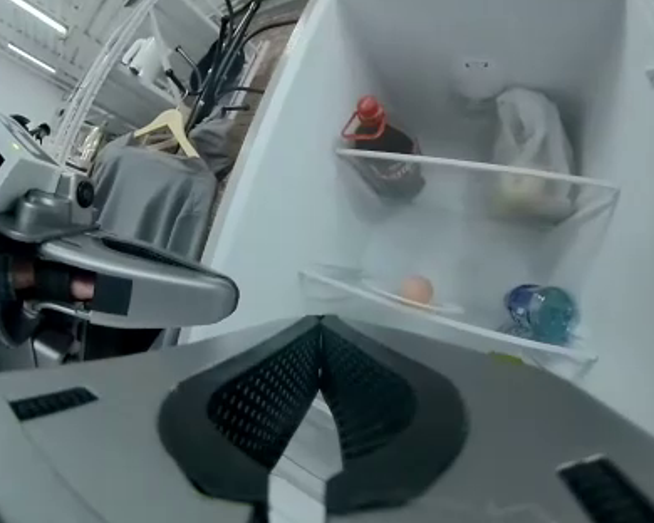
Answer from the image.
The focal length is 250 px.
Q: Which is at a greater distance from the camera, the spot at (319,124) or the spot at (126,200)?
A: That's the spot at (126,200).
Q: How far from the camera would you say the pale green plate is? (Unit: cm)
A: I don't see any pale green plate in this image.
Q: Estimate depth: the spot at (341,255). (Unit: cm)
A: Depth: 51.2 cm.
